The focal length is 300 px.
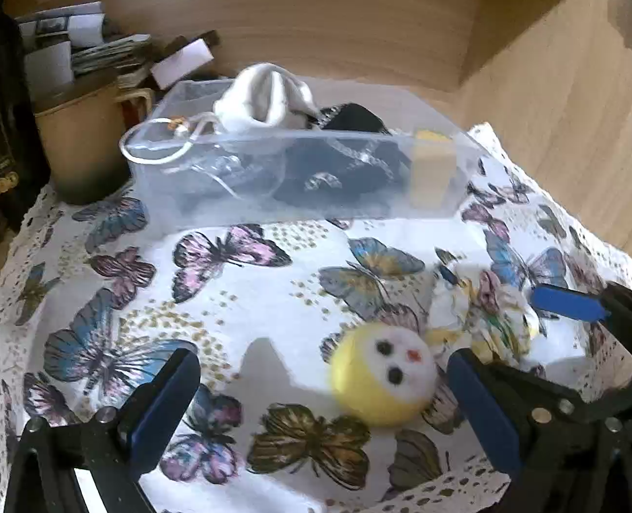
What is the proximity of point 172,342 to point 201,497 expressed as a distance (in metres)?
0.08

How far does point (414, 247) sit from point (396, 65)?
36.5 centimetres

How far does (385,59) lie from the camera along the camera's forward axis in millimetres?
394

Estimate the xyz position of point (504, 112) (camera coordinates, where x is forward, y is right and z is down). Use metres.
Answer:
(0.366, 0.296, -0.233)

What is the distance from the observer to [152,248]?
0.612 ft

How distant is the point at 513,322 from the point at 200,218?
0.706 ft

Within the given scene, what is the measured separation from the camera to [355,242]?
21.2 centimetres

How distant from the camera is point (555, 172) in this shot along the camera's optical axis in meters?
0.31

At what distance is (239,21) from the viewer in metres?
0.30

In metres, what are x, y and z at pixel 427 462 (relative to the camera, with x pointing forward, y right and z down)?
(0.107, 0.051, 0.095)

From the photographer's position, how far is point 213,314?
159mm

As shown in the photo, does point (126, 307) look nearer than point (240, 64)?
Yes

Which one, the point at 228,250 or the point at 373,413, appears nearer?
the point at 373,413

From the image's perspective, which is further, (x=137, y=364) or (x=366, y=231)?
(x=366, y=231)

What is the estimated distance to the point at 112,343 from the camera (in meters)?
0.13

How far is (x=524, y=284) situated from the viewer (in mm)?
191

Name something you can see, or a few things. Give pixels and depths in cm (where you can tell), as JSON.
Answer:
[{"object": "clear plastic bin", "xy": [304, 171]}, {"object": "butterfly-print cloth", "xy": [236, 302], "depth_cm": 16.7}, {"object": "yellow plush ball", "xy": [385, 373], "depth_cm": 10.8}, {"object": "tan mug", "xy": [80, 146], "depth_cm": 18.0}, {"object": "white cloth", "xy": [265, 98], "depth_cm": 16.7}]

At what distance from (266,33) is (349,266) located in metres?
0.35
